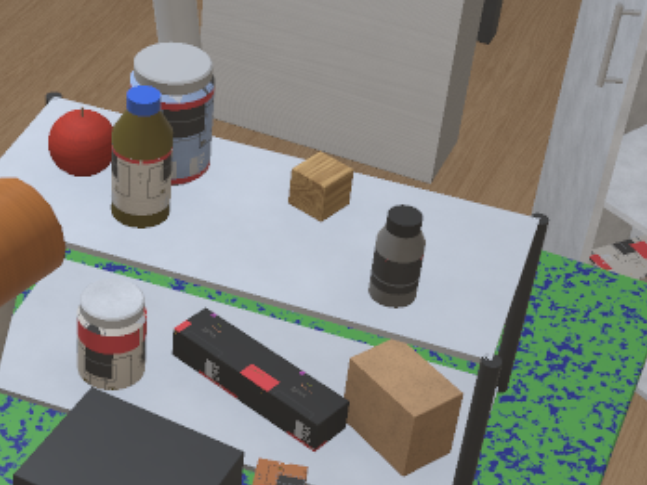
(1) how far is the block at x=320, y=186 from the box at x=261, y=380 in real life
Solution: Best guess: 0.22 metres.
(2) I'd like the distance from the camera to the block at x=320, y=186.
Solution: I'd say 1.37 metres.
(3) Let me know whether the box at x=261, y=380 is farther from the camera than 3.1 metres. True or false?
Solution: False.
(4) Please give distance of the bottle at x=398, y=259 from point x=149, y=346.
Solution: That's roughly 0.38 metres.
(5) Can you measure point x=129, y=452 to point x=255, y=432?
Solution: ~0.18 metres
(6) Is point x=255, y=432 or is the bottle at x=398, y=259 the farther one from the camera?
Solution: It would be point x=255, y=432.
